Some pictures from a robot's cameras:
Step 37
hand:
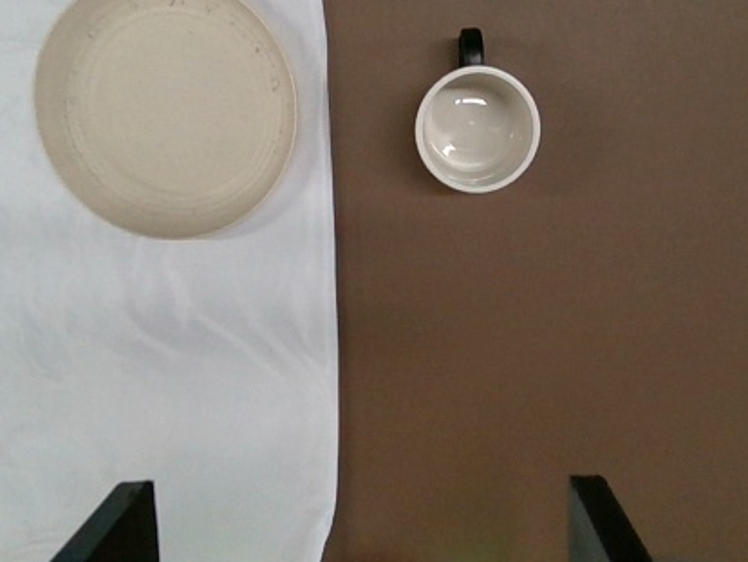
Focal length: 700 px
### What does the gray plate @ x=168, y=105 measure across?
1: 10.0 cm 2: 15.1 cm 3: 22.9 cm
3

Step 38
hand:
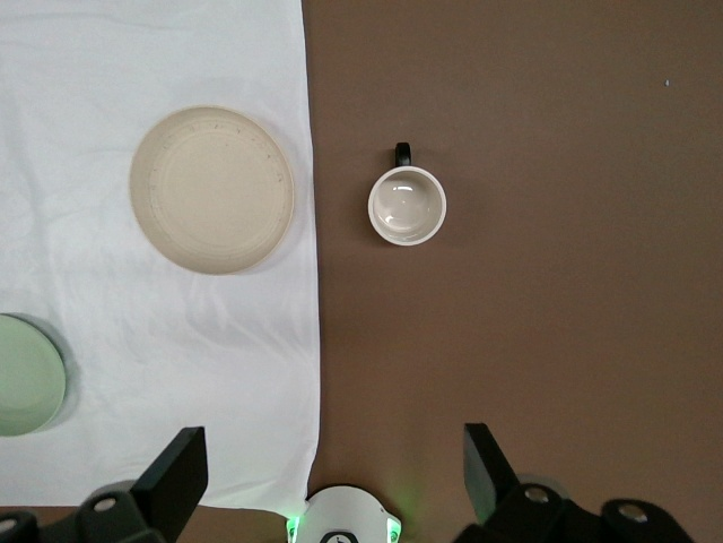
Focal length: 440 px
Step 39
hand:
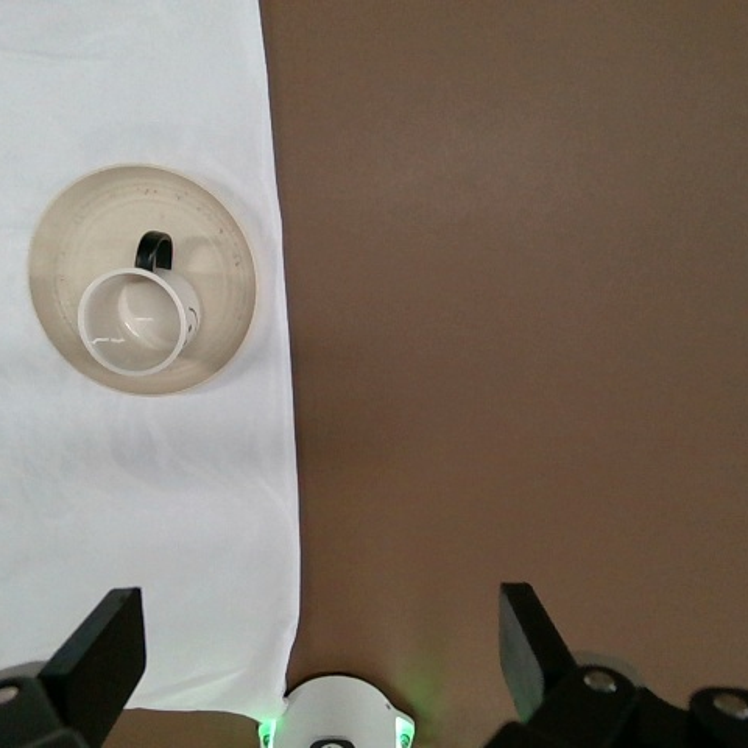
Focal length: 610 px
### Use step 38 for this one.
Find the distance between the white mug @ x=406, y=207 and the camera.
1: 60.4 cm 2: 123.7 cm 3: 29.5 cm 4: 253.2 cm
1

